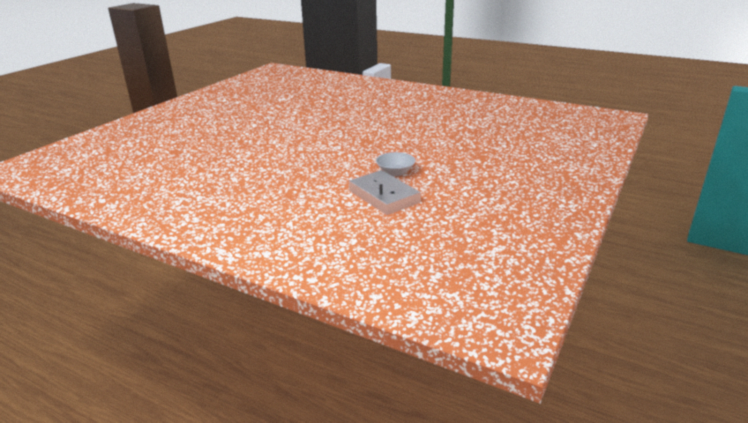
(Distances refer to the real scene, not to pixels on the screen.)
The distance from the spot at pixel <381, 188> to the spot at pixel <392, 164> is 17.2cm.
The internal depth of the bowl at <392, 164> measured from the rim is 2.1cm.
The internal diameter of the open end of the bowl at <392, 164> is 7.9cm.
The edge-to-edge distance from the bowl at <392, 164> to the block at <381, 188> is 0.6cm.
